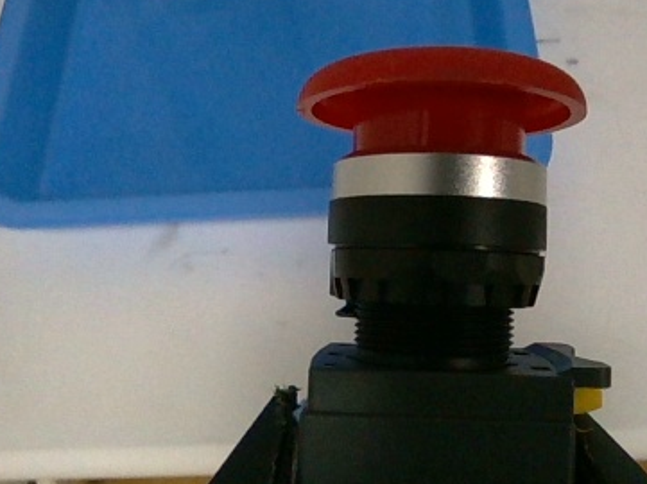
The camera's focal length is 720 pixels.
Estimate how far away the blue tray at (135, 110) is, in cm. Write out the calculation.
Physical size: about 26.1 cm
Opposite edges: (2, 16), (529, 16)
Apparent size = 529 - 2 = 527 px
Depth = focal length * physical size / apparent size = 720 * 26.1 / 527 = 35.7 cm
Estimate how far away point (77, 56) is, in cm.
38.5
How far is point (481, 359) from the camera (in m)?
0.083
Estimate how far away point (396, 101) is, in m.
0.084
